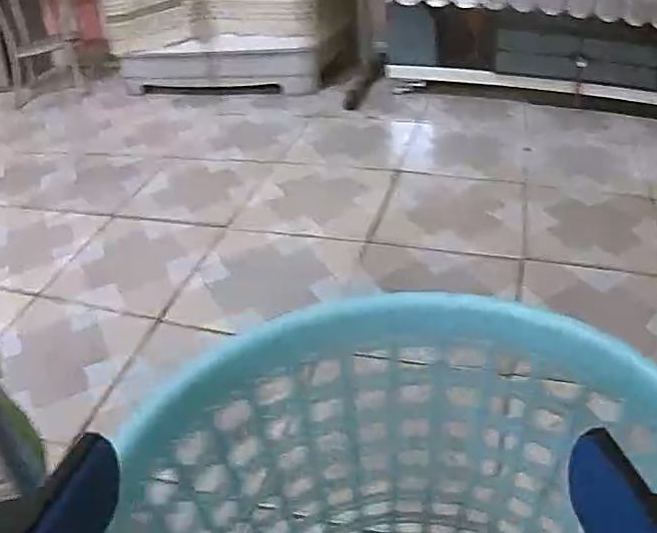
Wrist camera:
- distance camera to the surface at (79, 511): 91 mm
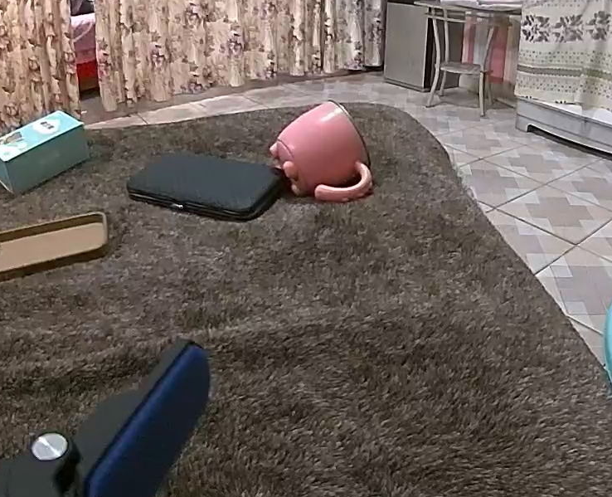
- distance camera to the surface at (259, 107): 2542 mm
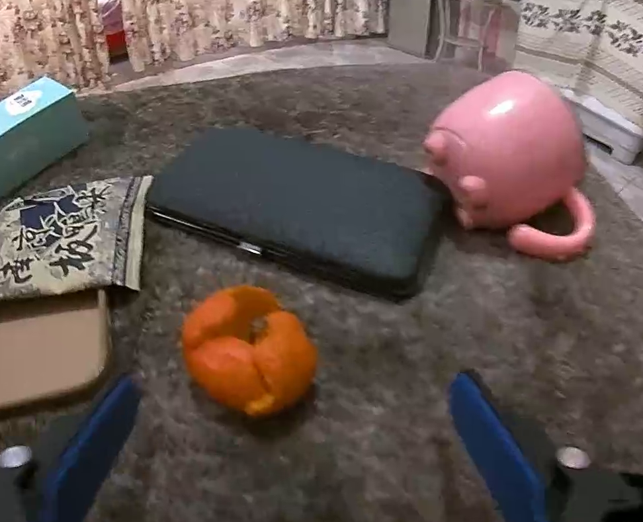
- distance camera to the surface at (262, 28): 2229 mm
